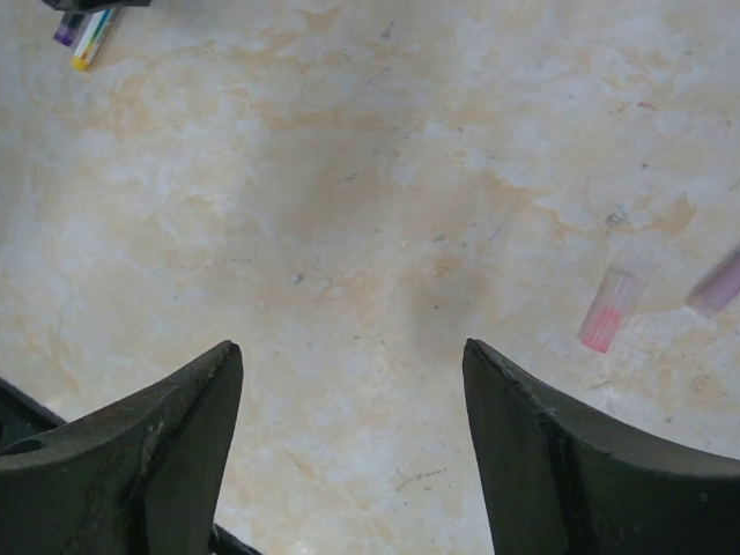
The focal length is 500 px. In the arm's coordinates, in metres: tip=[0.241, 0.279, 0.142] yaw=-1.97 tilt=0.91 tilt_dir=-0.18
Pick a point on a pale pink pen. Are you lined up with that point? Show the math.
Pale pink pen: at (713, 294)
Spot straight below the gripper: (419, 321)
Error right in the image ≈ 0.138 m
Error up in the image ≈ 0.017 m
Image right, in the arm's axes = (cos(yaw), sin(yaw)) = (cos(-1.97), sin(-1.97)) = (-0.389, -0.921)
Image up, in the arm's axes = (-sin(yaw), cos(yaw)) = (0.921, -0.389)
Move = error right * image right + error up * image up = 0.138 * (-0.389, -0.921) + 0.017 * (0.921, -0.389) = (-0.038, -0.134) m
Target = tip + move = (0.241, 0.279) + (-0.038, -0.134) = (0.203, 0.145) m
Length of the move = sqrt((-0.038)^2 + (-0.134)^2) = 0.139 m
Lined up (within 0.02 m)? 0.139 >= 0.02, so no
